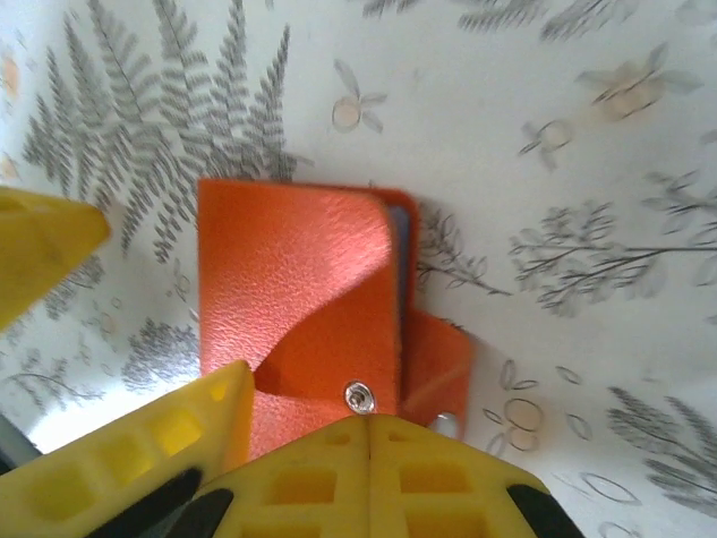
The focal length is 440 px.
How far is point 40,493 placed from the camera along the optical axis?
7.9cm

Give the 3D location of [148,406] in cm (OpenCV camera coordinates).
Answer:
(-4.8, 3.1, 10.1)

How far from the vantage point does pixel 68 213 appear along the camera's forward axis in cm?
15.7

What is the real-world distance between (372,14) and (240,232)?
0.065 meters

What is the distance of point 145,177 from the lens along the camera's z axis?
0.162 m

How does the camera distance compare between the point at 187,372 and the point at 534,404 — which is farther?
the point at 187,372

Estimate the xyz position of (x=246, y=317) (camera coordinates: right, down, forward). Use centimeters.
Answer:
(-3.2, 1.4, 12.5)

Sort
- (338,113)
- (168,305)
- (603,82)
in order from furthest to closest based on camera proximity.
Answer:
1. (168,305)
2. (338,113)
3. (603,82)

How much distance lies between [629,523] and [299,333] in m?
0.087

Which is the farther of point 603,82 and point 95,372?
point 95,372

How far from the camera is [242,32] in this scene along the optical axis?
0.130 m

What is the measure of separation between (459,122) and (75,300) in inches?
7.44

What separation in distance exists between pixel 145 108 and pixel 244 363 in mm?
101

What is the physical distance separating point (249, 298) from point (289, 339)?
0.057 ft

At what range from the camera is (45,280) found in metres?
0.163

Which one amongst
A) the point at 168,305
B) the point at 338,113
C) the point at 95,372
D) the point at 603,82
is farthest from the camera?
the point at 95,372

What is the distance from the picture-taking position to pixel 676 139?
0.082 meters

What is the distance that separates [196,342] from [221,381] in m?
0.057

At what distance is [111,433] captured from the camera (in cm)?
9.1

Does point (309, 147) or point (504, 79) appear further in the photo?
point (309, 147)

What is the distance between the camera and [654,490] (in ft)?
0.304

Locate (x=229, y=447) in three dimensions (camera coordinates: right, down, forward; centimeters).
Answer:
(-2.8, 3.9, 9.7)

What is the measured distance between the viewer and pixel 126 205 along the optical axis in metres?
0.171
